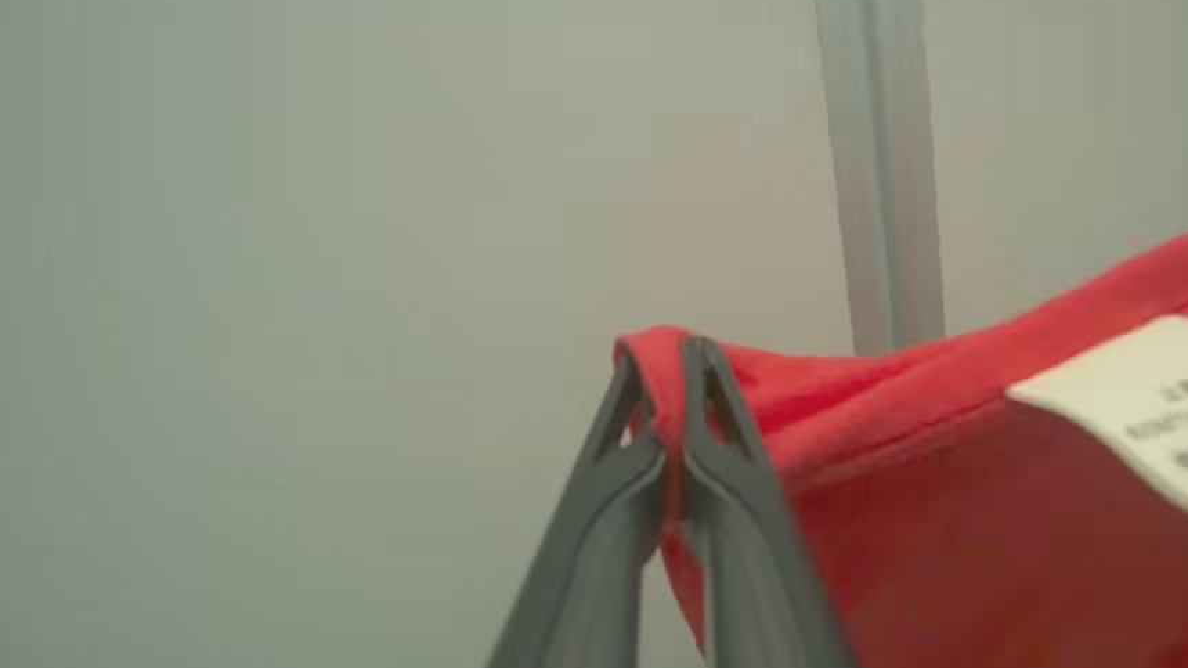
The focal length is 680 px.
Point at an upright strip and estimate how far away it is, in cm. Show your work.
Location: (873, 97)
Opposite edges: (827, 102), (929, 95)
Span in pixels = √((929 − 827)² + (102 − 95)²) = 102 px
Physical span ≈ 5.6 cm
Depth = focal length × physical span / span in pixels = 680 × 5.6 / 102 = 37.3 cm
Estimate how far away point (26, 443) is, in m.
0.29
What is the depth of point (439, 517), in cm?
36.2
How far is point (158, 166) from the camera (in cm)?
28.5
